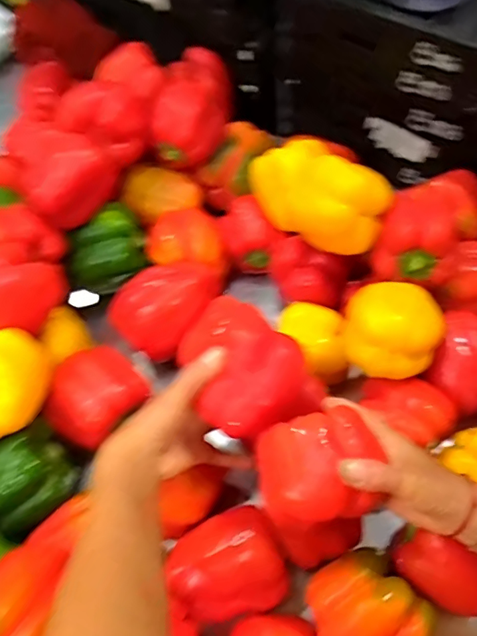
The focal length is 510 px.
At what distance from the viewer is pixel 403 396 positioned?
461 millimetres

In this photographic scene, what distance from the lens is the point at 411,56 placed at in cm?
53.6

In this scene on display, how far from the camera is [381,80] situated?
587mm

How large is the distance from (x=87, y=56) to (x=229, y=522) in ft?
2.447

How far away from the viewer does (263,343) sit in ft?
1.346

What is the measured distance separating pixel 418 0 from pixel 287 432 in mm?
485

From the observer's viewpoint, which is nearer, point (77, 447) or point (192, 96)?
point (77, 447)

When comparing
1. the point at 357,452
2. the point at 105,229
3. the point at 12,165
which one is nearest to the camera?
the point at 357,452

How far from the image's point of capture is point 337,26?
578mm

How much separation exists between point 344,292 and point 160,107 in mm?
293

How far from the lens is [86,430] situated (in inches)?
19.58

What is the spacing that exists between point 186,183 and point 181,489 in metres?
0.374

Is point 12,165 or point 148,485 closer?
point 148,485

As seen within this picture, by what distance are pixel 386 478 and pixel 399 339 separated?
14.2cm

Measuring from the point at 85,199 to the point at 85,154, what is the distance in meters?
0.046

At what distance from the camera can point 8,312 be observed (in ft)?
1.664

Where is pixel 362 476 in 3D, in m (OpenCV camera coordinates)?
(0.086, 0.110, 0.339)

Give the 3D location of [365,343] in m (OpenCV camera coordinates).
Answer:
(0.117, 0.025, 0.457)

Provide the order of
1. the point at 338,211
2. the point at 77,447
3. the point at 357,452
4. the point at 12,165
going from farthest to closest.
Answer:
1. the point at 12,165
2. the point at 77,447
3. the point at 338,211
4. the point at 357,452

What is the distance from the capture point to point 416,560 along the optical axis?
398 mm

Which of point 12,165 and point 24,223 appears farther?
point 12,165

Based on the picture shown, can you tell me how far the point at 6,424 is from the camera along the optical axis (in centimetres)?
46.3

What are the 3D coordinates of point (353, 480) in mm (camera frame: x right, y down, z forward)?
(80, 113, 339)
